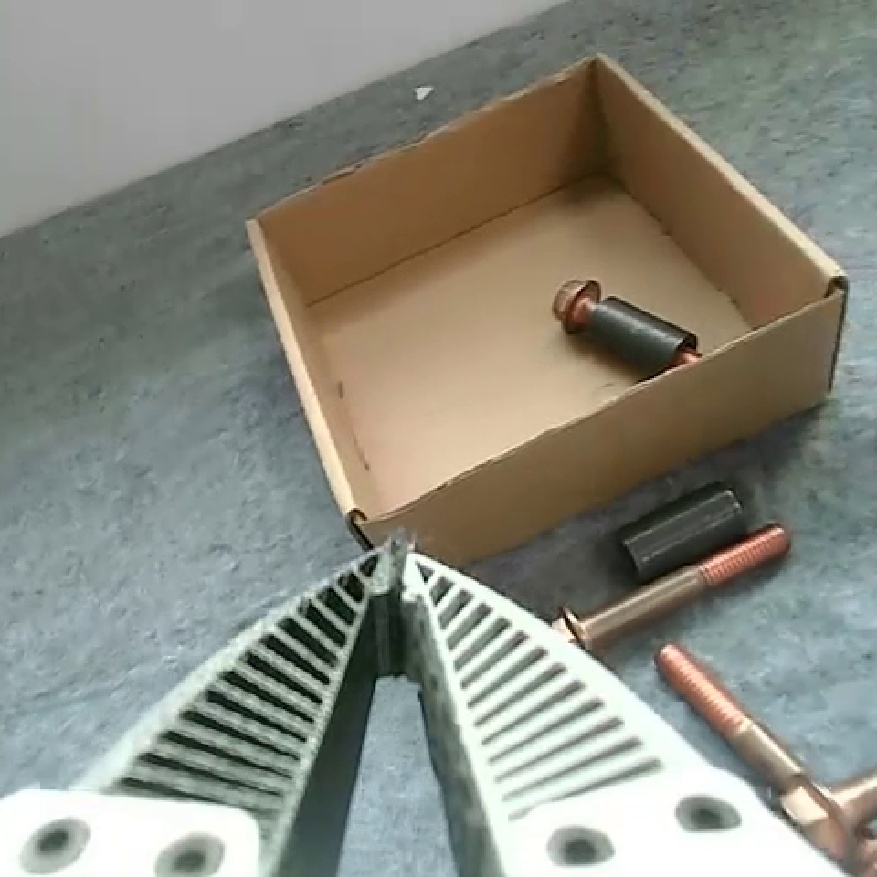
Width of the spare sleeve at 686,527 please. -> 1.7 cm
What is the true length of the spare sleeve at 686,527, not its size in pixels? -> 3.4 cm
What's the z-distance of the spare sleeve at 686,527 from the camera? -> 23.4 cm
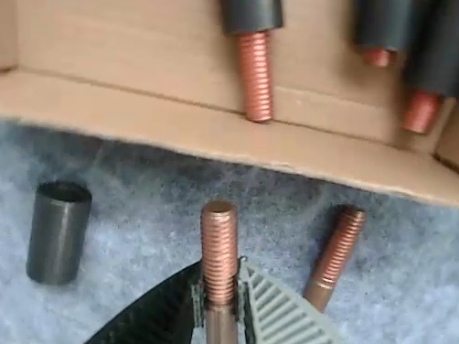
What is the true length of the loose sleeve at 58,232, not its size in pixels? -> 3.6 cm
What's the z-distance of the copper bolt at 220,234 from the camera? -> 11.0 cm
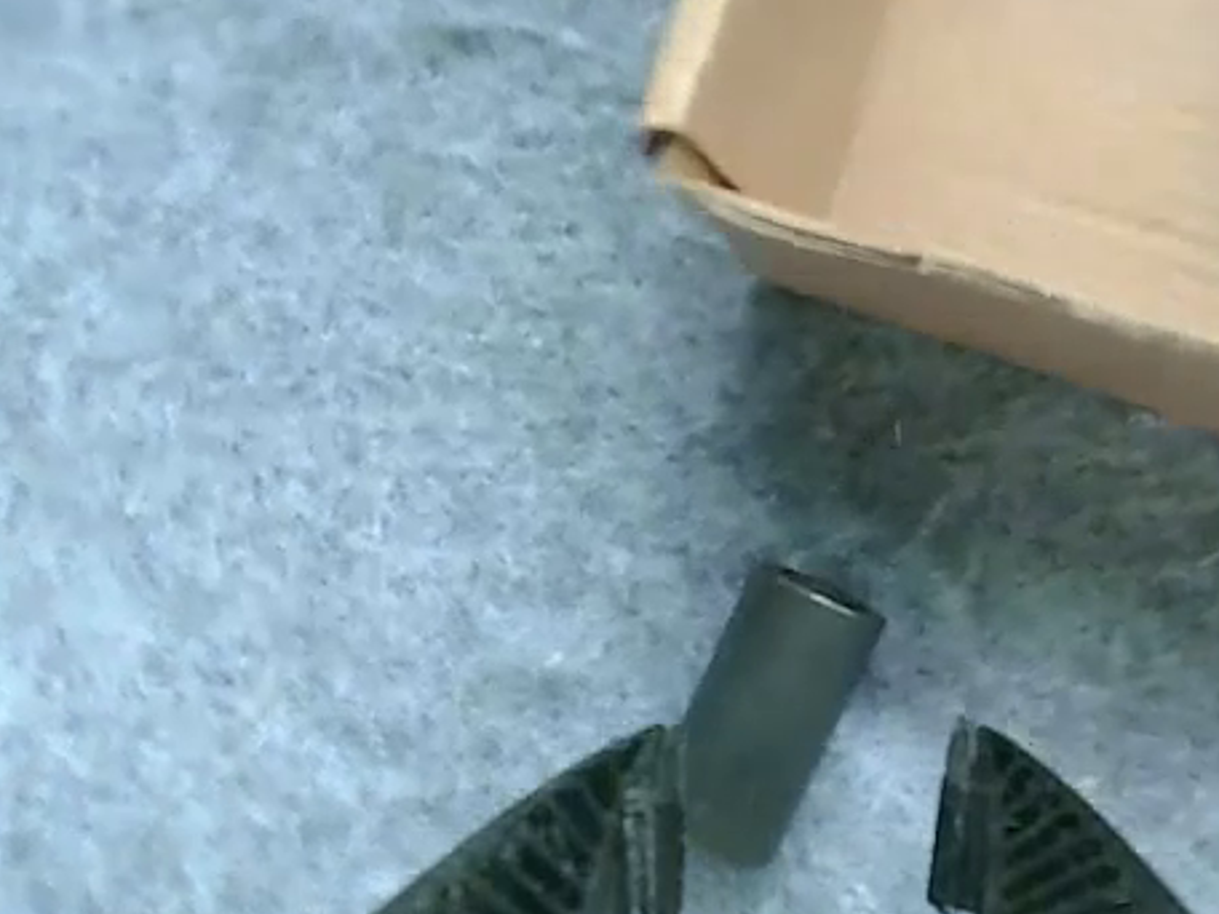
What is the true length of the dark sleeve at 776,709, not its size in pixels? -> 3.6 cm
What's the z-distance of the dark sleeve at 776,709 from the camera? -> 14.4 cm
